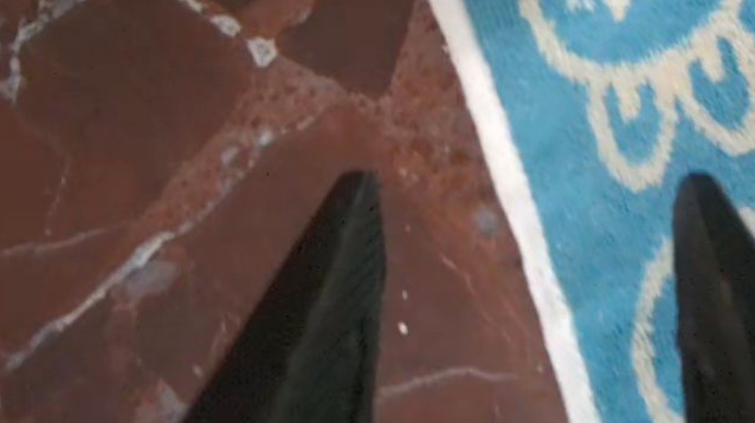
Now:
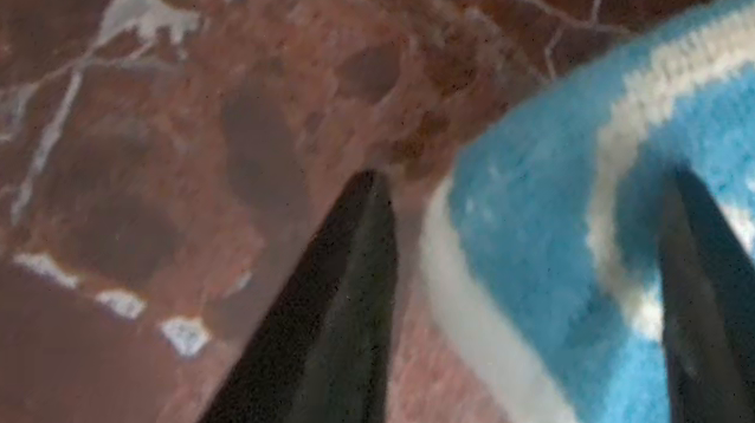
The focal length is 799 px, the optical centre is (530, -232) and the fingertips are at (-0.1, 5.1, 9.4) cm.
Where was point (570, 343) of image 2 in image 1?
[509, 62]
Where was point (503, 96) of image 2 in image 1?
out of view
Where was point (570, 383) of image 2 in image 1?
[508, 90]
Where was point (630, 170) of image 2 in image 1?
out of view
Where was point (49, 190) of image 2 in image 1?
out of view
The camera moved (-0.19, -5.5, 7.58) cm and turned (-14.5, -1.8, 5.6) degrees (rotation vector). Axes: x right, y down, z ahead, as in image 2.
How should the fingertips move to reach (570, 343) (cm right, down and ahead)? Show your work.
Match in image 1: (509, 62)
Lens distortion: small
Corrected for the turn = (509, 62) rotated by (14.5, 1.8, -5.6) degrees = (552, -153)
Disparity in y = -153 - 343 = -496 px
Pixels from centre = -153 - (-232) = 79 px
Depth = (focal length * move down - pixels from centre * move ahead) / disparity = (799 * (-5.5) - 79 * 7.58) / (-496) = (-4394.5 - 598.82) / (-496) = -4993.32 / (-496) = 10.1 cm
Right of the camera ~ 0.5 cm
Down from the camera ~ 6.8 cm
From the fingertips = (right, down, depth) - fingertips = (0.5, 6.8, 10.1) - (-0.1, 5.1, 9.4) = (0.6, 1.7, 0.7) cm
Between the fingers? no
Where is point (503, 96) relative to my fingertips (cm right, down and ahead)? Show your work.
Match in image 1: out of view, so can't triangulate
Depth by eye ~ 10.1 cm
Right of the camera ~ -0.3 cm
Down from the camera ~ 3.9 cm
From the fingertips = (right, down, depth) - fingertips = (-0.3, 3.9, 10.1) - (-0.1, 5.1, 9.4) = (-0.2, -1.2, 0.7) cm
Between the fingers? maybe
